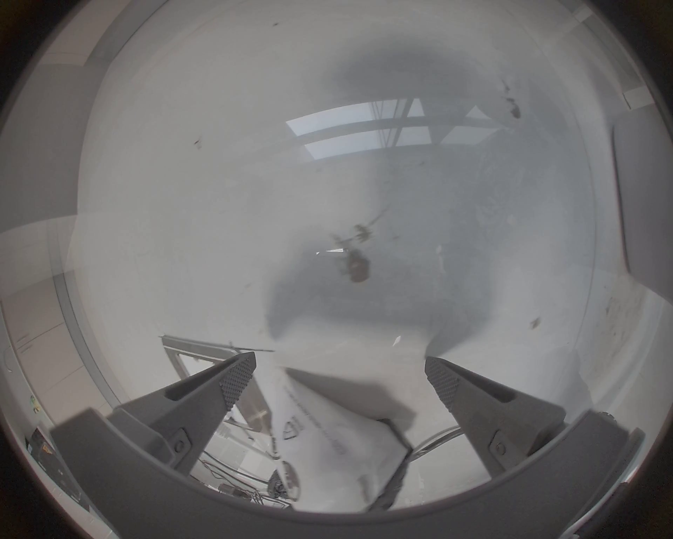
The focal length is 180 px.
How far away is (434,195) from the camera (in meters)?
0.079

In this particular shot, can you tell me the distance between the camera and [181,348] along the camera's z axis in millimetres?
148

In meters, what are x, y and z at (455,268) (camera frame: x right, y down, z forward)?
(0.062, -0.001, 0.084)

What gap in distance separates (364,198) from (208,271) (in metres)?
0.120

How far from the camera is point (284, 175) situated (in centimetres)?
9.2

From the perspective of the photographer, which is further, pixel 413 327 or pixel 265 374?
pixel 265 374

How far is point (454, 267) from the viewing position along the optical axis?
84 mm

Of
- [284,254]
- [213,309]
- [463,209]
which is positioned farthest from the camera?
[213,309]

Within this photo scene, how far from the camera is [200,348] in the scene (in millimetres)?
139

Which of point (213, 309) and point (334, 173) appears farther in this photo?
point (213, 309)

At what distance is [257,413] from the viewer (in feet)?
0.469

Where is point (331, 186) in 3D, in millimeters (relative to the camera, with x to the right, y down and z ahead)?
(-3, -43, 89)

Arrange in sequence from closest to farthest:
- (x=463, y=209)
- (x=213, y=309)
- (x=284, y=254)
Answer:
(x=463, y=209), (x=284, y=254), (x=213, y=309)

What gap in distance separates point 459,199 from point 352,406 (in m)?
0.151

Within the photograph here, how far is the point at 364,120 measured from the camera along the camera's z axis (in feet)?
0.253

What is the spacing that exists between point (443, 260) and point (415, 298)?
25mm

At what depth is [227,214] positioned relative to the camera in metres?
0.105

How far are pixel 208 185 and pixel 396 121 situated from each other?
0.413ft

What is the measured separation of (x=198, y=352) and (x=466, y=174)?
24.7 centimetres

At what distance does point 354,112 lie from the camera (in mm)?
77

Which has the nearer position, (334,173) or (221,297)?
(334,173)

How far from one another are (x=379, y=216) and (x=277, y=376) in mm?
132

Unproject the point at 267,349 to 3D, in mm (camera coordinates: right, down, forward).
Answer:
(-50, 57, 119)
